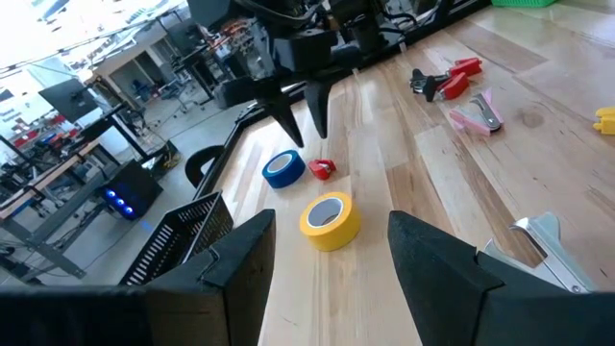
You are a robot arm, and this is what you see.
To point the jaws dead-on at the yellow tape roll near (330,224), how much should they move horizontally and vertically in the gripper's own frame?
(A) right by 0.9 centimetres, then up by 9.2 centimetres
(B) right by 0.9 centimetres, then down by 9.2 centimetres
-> (B) right by 0.9 centimetres, then down by 9.2 centimetres
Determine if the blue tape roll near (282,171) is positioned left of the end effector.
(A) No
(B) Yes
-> (B) Yes
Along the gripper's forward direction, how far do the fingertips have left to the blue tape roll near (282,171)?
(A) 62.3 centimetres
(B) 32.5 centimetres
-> (B) 32.5 centimetres
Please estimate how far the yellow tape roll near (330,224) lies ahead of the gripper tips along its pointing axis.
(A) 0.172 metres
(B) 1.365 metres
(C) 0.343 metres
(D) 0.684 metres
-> (A) 0.172 metres
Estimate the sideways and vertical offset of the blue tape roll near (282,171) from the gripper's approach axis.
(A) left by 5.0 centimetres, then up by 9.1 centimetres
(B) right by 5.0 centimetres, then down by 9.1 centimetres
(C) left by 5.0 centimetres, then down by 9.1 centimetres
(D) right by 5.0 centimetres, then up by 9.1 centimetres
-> (C) left by 5.0 centimetres, then down by 9.1 centimetres
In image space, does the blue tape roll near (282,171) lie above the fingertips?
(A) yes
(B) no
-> (A) yes
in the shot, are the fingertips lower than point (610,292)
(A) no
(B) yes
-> (A) no
